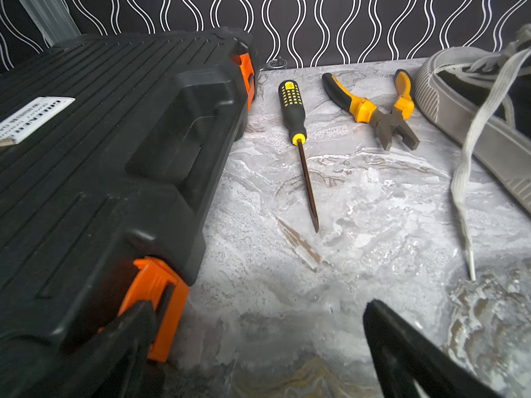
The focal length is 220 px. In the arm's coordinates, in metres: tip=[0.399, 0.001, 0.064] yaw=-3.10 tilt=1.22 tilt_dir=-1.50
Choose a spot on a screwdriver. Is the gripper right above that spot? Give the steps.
Screwdriver: at (292, 106)
Spot straight below the gripper: (266, 342)
Offset right in the picture ≈ 0.035 m
Offset up in the picture ≈ 0.201 m
Picture right, in the arm's axes = (cos(yaw), sin(yaw)) = (cos(-3.10), sin(-3.10)) = (-0.999, -0.042)
Picture up, in the arm's axes = (-sin(yaw), cos(yaw)) = (0.042, -0.999)
Move = offset right · picture right + offset up · picture up = 0.035 · (-0.999, -0.042) + 0.201 · (0.042, -0.999) = (-0.027, -0.202) m
New position = tip + move = (0.399, 0.001) + (-0.027, -0.202) = (0.372, -0.201) m
Distance to move = √((-0.027)² + (-0.202)²) = 0.204 m
Lined up (within 0.02 m)? 0.204 ≥ 0.02, so no
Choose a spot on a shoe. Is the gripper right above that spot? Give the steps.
Shoe: at (507, 98)
Spot straight below the gripper: (266, 342)
Offset right in the picture ≈ 0.206 m
Offset up in the picture ≈ 0.148 m
Picture right, in the arm's axes = (cos(yaw), sin(yaw)) = (cos(-3.10), sin(-3.10)) = (-0.999, -0.042)
Picture up, in the arm's axes = (-sin(yaw), cos(yaw)) = (0.042, -0.999)
Move = offset right · picture right + offset up · picture up = 0.206 · (-0.999, -0.042) + 0.148 · (0.042, -0.999) = (-0.200, -0.157) m
New position = tip + move = (0.399, 0.001) + (-0.200, -0.157) = (0.199, -0.156) m
Distance to move = √((-0.200)² + (-0.157)²) = 0.254 m
Lined up (within 0.02 m)? 0.254 ≥ 0.02, so no
